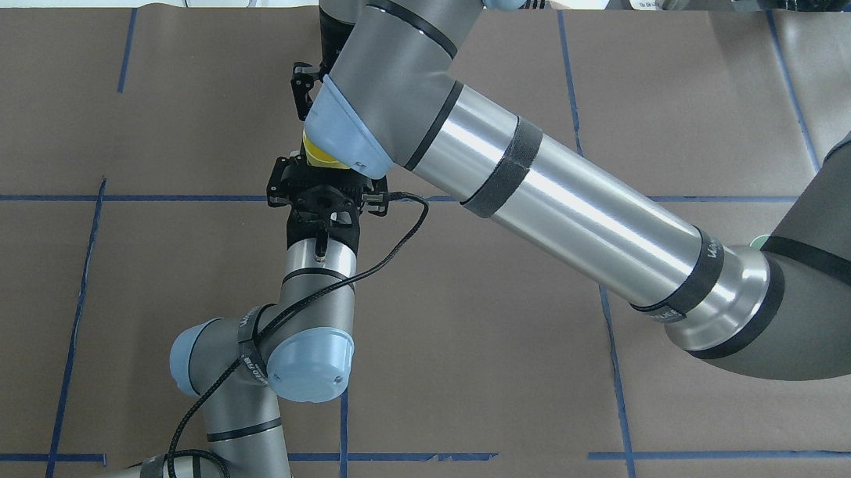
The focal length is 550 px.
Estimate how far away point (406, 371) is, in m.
0.797
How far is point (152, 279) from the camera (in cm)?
84.9
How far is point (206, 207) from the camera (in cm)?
89.2
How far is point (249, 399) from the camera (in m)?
0.533
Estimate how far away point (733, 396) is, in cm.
79.0
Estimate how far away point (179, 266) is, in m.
0.854
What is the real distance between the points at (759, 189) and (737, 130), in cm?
11.5
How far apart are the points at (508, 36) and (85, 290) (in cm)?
85.7
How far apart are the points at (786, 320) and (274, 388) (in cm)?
40.7
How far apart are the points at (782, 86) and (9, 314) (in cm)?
135.6
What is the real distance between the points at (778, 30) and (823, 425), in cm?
72.6
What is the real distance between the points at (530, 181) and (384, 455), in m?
0.500
